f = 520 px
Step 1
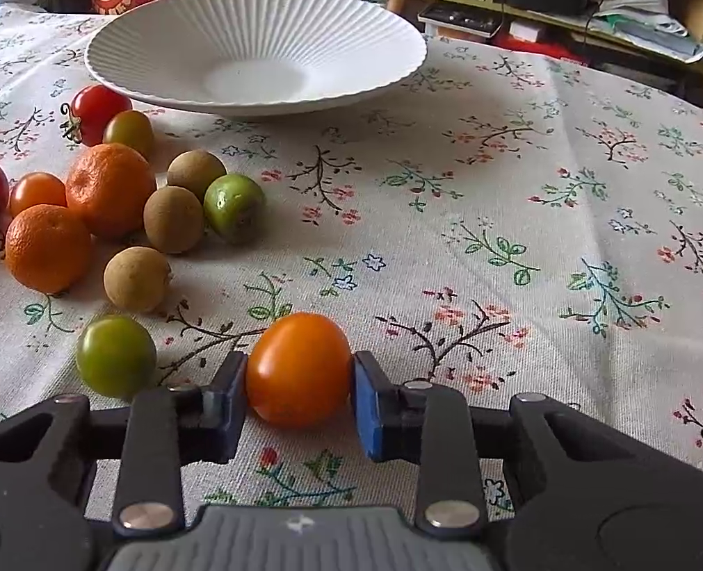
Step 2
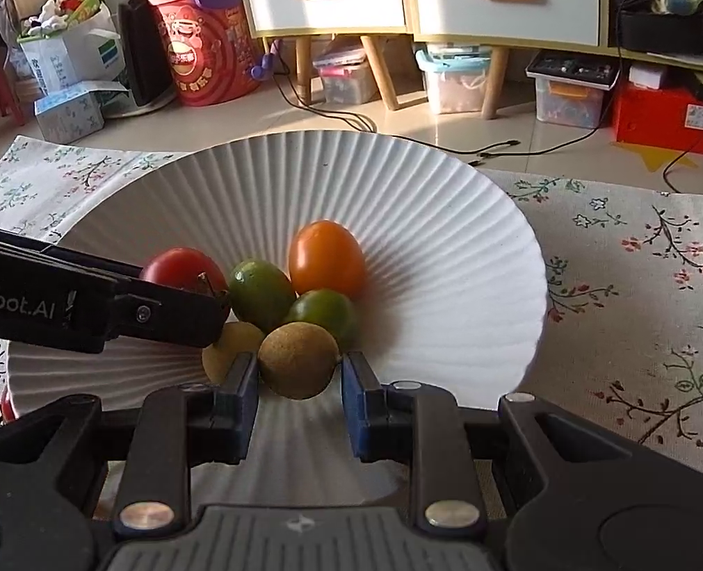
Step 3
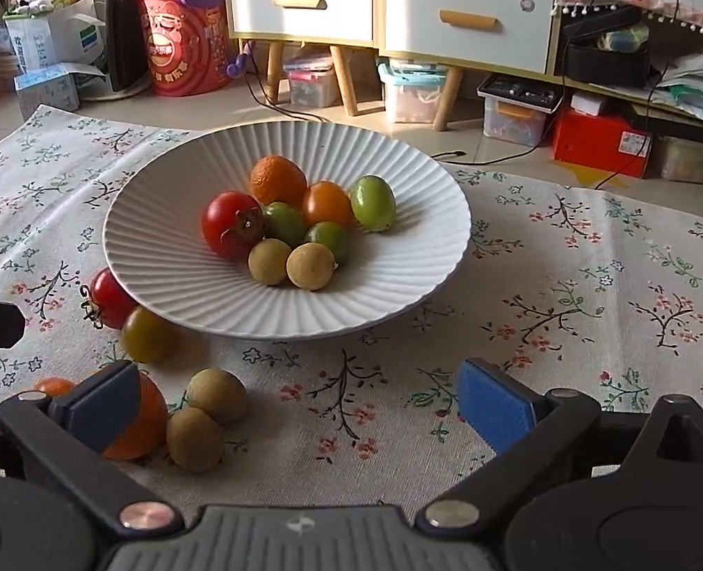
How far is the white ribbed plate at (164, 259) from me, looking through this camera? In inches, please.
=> I'd estimate 10.6 in.
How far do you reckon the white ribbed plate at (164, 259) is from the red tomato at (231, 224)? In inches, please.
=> Around 1.7 in.
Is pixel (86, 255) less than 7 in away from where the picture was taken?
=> no
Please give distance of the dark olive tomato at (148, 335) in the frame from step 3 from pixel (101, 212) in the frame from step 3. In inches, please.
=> About 5.7 in, straight-line.
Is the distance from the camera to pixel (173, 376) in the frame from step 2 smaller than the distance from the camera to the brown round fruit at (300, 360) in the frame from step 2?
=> no
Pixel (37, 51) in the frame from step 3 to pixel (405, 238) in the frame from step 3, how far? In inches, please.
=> ~60.7 in
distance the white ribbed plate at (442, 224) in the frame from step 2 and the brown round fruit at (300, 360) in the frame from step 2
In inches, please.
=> They're about 4.1 in apart.
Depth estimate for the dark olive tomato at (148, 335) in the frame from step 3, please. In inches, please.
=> Depth: 9.4 in.
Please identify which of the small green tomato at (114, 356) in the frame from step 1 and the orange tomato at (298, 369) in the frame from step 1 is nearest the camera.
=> Going with the orange tomato.
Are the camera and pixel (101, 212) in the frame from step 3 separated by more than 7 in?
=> yes
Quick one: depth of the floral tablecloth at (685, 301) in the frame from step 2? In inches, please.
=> 7.5 in or so.
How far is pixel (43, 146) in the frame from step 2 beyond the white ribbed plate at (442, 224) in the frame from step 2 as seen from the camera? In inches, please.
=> 7.9 in more distance.
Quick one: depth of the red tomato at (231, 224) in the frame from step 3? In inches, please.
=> It's about 10.6 in away.
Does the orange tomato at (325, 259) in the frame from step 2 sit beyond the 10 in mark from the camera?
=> no
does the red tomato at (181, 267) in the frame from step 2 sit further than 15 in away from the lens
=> no
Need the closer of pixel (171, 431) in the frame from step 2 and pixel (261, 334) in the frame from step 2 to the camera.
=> Going with pixel (171, 431) in the frame from step 2.
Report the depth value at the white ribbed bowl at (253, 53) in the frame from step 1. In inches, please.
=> Depth: 12.9 in.
